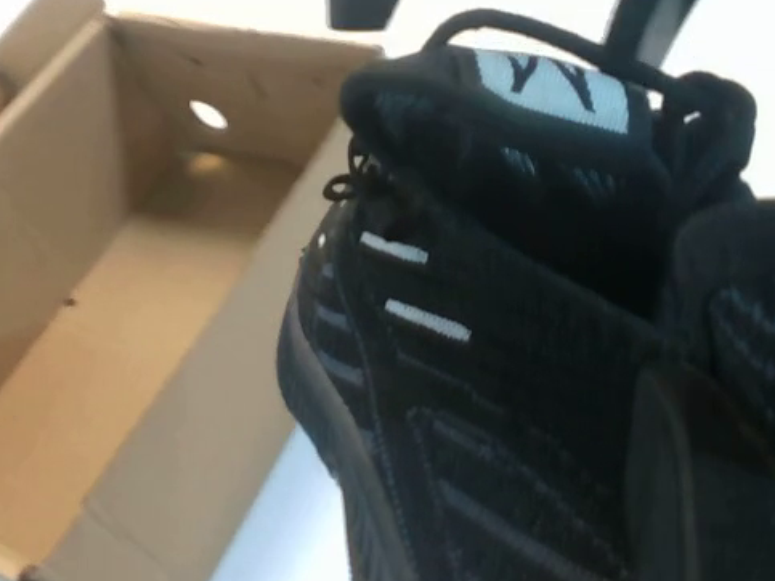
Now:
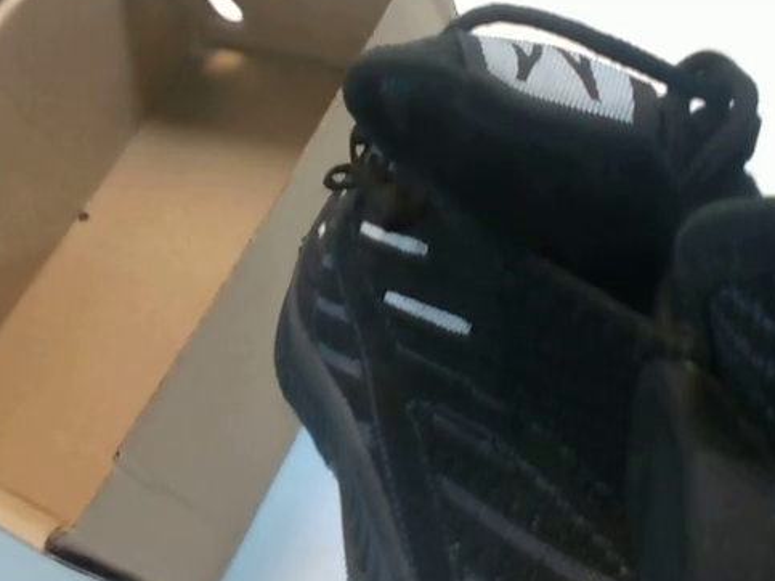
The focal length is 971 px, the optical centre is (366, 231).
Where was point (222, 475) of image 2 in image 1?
[183, 529]
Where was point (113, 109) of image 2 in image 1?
[103, 205]
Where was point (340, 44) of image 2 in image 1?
[307, 146]
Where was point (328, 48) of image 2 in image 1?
[298, 152]
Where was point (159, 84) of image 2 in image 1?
[146, 183]
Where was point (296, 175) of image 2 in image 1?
[256, 256]
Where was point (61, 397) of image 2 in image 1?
[42, 467]
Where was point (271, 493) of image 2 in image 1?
[232, 554]
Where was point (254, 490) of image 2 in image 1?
[214, 547]
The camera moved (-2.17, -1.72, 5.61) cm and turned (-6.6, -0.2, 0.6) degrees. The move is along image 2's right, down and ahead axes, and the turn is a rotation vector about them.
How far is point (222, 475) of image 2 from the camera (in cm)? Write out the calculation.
Same point in image 1: (183, 529)
Lens distortion: small
Corrected for the turn = (183, 529) rotated by (6.6, 0.2, -0.6) degrees = (194, 412)
Disparity in y = 412 - 475 = -63 px
Pixels from centre = 412 - 231 = 181 px
Depth = (focal length × move down - pixels from centre × move ahead) / disparity = (971 × (-1.72) - 181 × 5.61) / (-63) = (-1670.12 - 1015.41) / (-63) = -2685.53 / (-63) = 42.6 cm
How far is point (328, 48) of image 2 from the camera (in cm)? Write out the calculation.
Same point in image 1: (298, 152)
Lens distortion: small
Corrected for the turn = (298, 152) rotated by (6.6, 0.2, -0.6) degrees = (299, 39)
Disparity in x = 299 - 328 = -29 px
Pixels from centre = 299 - 366 = -67 px
Depth = (focal length × move right - pixels from centre × move ahead) / disparity = (971 × (-2.17) - (-67) × 5.61) / (-29) = (-2107.07 - (-375.87)) / (-29) = -1731.2 / (-29) = 59.7 cm
